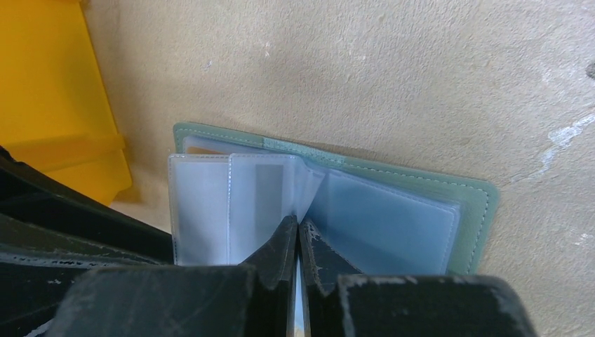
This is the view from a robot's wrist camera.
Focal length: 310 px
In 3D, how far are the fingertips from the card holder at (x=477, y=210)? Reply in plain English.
The fingertips are 77 mm from the card holder at (x=477, y=210).
